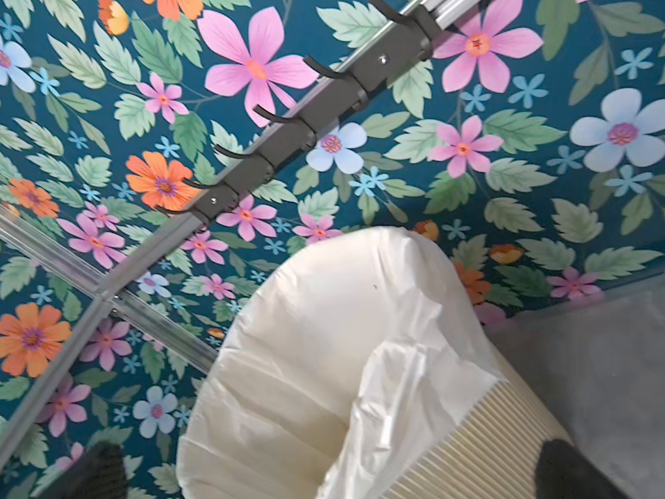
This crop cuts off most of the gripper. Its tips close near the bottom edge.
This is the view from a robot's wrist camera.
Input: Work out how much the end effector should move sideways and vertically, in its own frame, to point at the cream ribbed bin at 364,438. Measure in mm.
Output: Right: 26 millimetres, down: 137 millimetres
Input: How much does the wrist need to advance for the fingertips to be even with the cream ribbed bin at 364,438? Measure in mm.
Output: ~114 millimetres
